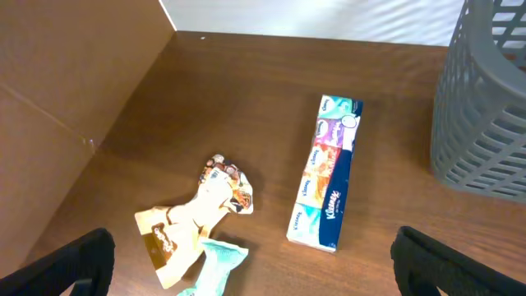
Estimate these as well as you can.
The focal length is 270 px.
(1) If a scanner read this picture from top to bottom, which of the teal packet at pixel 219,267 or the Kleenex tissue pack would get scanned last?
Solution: The teal packet.
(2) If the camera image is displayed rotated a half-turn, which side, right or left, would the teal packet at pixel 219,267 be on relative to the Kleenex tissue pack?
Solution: Right.
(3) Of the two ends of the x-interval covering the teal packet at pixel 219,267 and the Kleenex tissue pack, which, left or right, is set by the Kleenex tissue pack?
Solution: Right.
